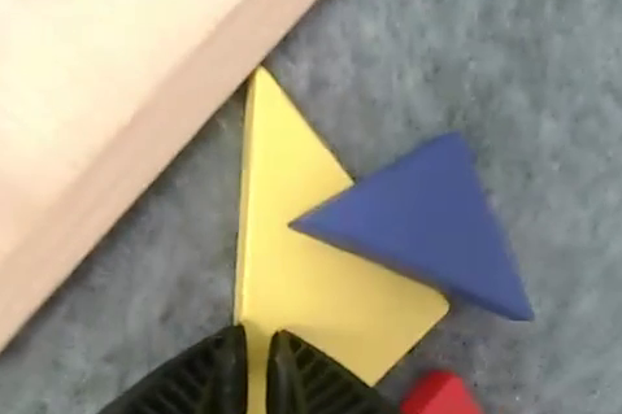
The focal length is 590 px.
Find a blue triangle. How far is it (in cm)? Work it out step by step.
Position in the image: (420, 219)
Edges: (409, 276), (465, 141)
Apparent span = sqrt((465 - 409)^2 + (276 - 141)^2) = 146 px
Physical span ≈ 3.5 cm
Depth = focal length * physical span / apparent span = 590 * 3.5 / 146 = 14.1 cm
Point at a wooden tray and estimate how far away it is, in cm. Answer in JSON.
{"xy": [42, 74], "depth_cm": 11.6}
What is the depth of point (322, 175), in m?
0.134
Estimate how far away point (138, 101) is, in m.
0.119
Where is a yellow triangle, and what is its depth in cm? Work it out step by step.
Position in the image: (346, 304)
Edges: (235, 294), (447, 304)
Apparent span = sqrt((447 - 235)^2 + (304 - 294)^2) = 212 px
Physical span ≈ 5.3 cm
Depth = focal length * physical span / apparent span = 590 * 5.3 / 212 = 14.8 cm
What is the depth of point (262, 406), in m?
0.137
